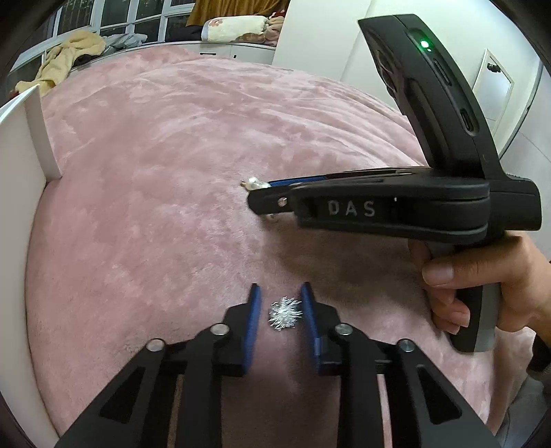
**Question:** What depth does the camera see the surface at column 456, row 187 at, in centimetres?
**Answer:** about 4.8 centimetres

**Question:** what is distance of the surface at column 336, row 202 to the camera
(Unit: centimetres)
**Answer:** about 8.0 centimetres

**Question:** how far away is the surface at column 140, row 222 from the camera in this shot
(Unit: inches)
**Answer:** about 4.5 inches

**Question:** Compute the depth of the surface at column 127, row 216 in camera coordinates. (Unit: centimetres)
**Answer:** about 11.4 centimetres

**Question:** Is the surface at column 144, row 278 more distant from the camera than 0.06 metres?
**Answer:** yes

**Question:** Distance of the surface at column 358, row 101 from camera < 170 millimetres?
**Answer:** no

